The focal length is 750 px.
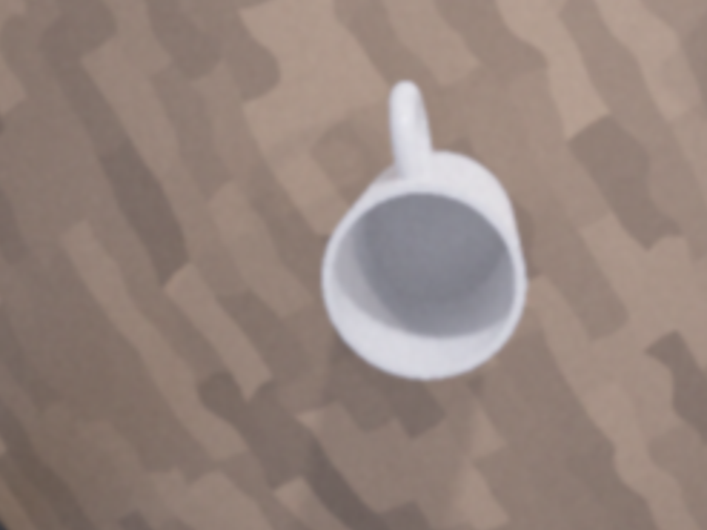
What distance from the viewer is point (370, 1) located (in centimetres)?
35.0

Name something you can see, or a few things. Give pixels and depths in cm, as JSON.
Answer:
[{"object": "mug", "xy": [425, 259], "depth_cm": 37.6}]

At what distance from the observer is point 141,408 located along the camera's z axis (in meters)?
0.432

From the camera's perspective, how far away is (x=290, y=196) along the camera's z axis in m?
0.383

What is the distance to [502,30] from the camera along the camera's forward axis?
34.3 cm

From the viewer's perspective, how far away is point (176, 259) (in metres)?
0.403

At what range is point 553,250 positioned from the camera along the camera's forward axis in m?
0.368

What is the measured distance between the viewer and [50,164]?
0.402 m

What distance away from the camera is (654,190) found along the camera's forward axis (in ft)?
1.153
